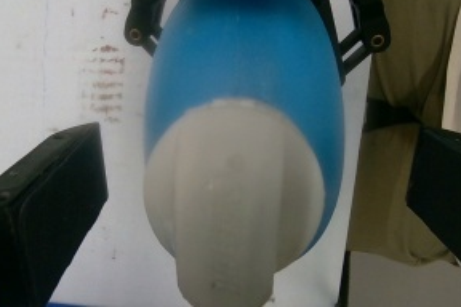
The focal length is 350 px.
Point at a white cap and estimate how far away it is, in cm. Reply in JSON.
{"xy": [234, 186], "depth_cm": 5.3}
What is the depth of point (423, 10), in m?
0.37
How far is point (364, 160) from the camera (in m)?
0.45
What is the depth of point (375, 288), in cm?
97.6
